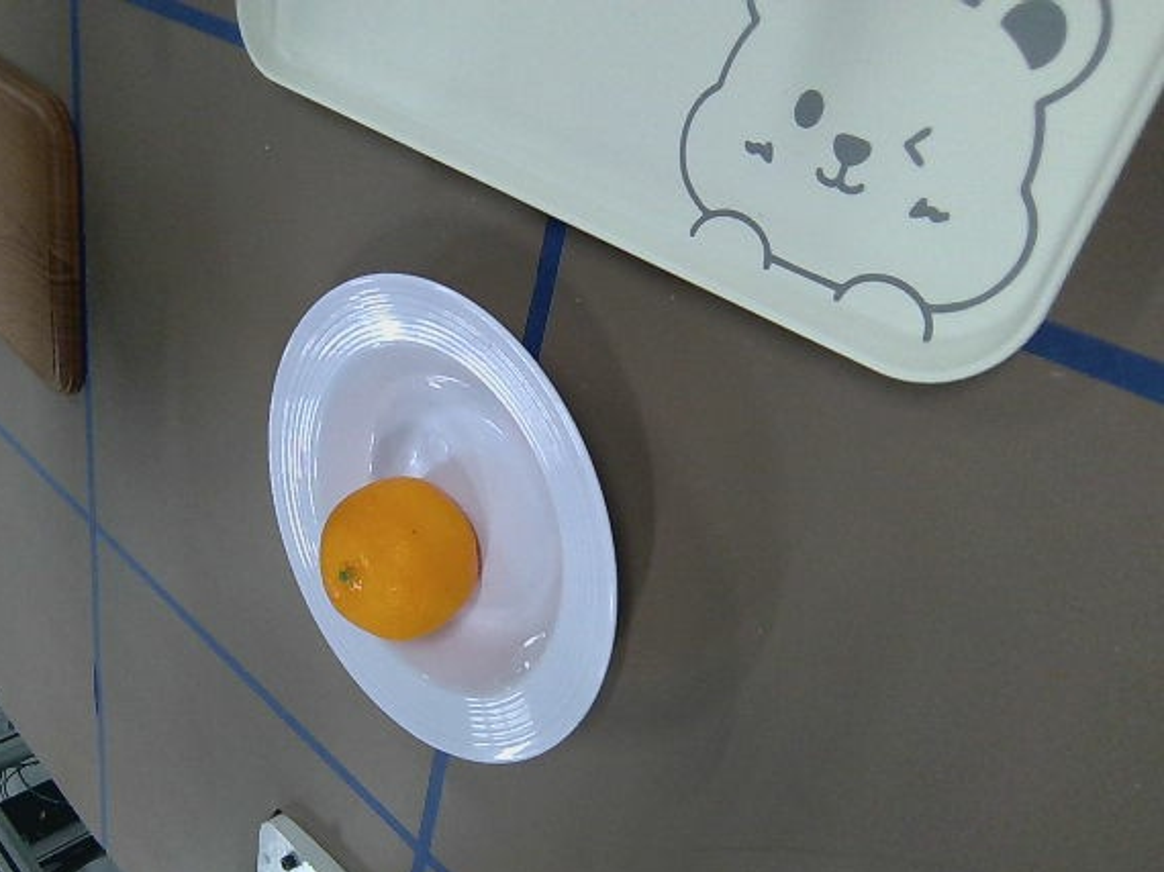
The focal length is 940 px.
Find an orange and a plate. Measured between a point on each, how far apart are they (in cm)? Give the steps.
Orange: at (399, 546), depth ≈ 40.4 cm
Plate: at (399, 382), depth ≈ 42.5 cm
Offset in the image plane ≈ 7.2 cm
Depth offset = 42.5 − 40.4 = 2.1 cm
Total distance = √(offset in the image plane² + depth offset²) = √(7.2² + 2.1²) = 7.5 cm
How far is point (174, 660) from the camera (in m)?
0.71
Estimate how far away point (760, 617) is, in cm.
34.7
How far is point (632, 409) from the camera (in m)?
0.36
